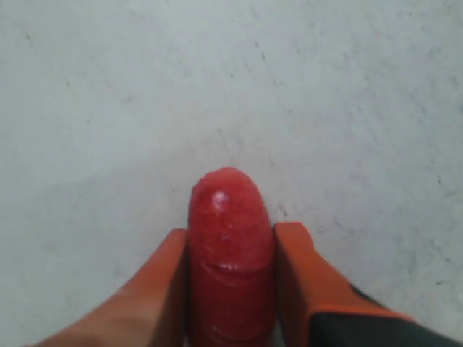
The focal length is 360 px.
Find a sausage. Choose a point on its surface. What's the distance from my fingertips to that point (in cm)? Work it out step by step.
Where the fingertips would meet: at (235, 258), depth ≈ 12.0 cm
Sausage: at (230, 235), depth ≈ 9.8 cm
Forward = object depth - fingertip depth = 9.8 - 12.0 = -2.2 cm
Right of the fingertips ≈ -0.2 cm
Down from the fingertips ≈ -1.2 cm
Straight-line distance = √(forward² + right² + down²) = √((-2.2)² + (-0.2)² + (-1.2)²) = 2.5 cm
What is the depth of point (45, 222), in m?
0.133
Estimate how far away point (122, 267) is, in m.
0.132
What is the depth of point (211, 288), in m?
0.080
